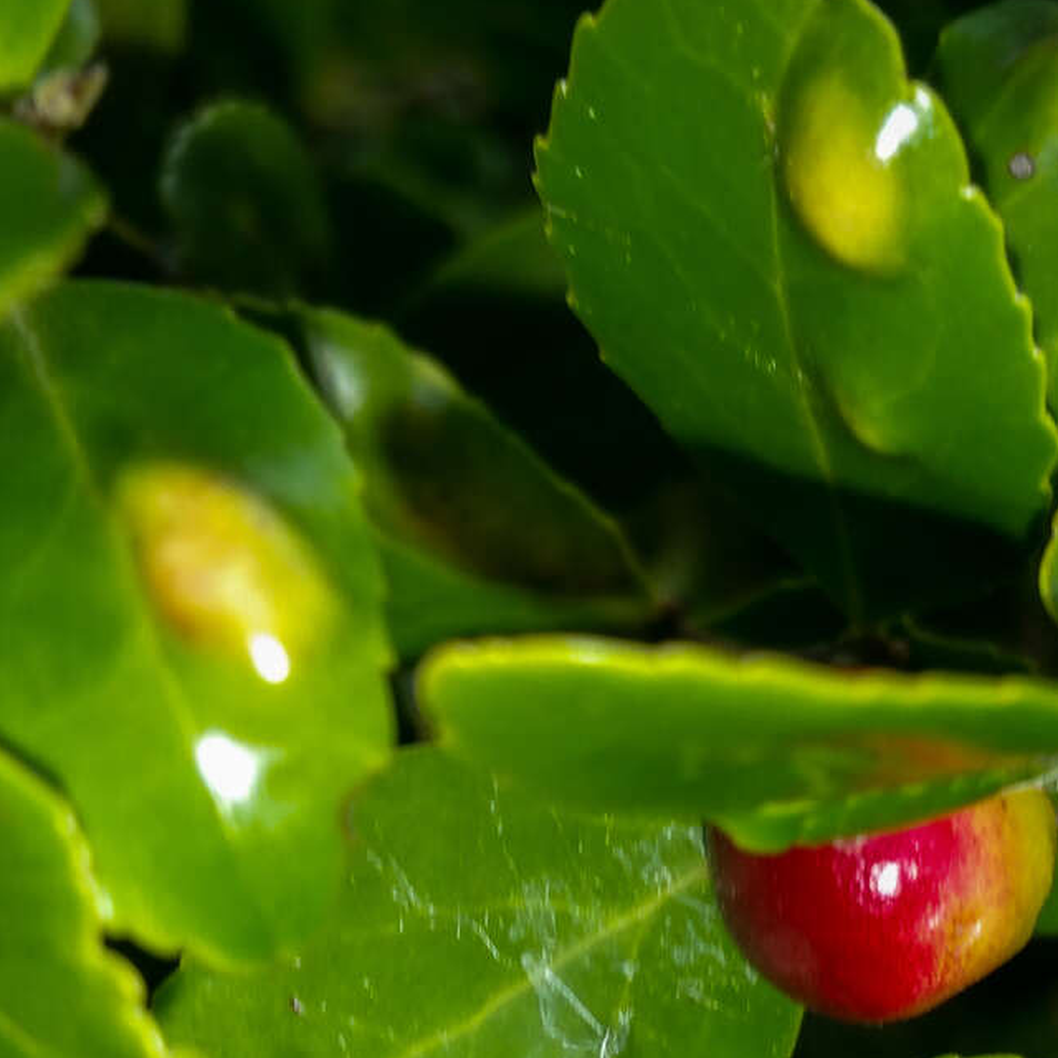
[request] I need the actual distance from the point at (559, 384) to the point at (913, 318), not the on-screen one. Answer in cm. Roughly is fine. Leave out the unit.
[reply] 5
[request] What's the distance from my viewpoint to the point at (999, 848)? Answer in cm. Roughly is fine. Leave out the unit.
[reply] 15
[request] Depth reading at the small round fruit at (893, 908)? Answer in cm. Roughly is fine. Leave out the unit.
[reply] 15
